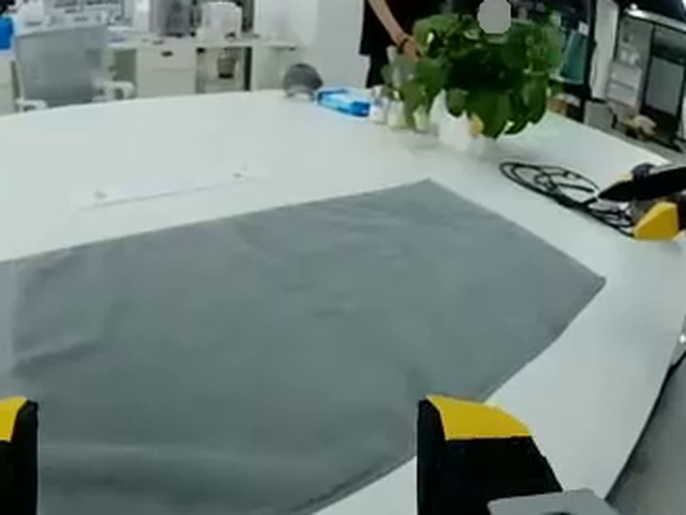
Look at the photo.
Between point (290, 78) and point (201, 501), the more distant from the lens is point (290, 78).
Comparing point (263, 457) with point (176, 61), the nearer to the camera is point (263, 457).
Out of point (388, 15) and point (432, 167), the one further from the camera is point (388, 15).
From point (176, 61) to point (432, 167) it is 238.9 centimetres.
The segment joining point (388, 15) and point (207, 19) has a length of 217.2 centimetres.
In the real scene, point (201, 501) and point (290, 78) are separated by 114.0 centimetres, point to point.
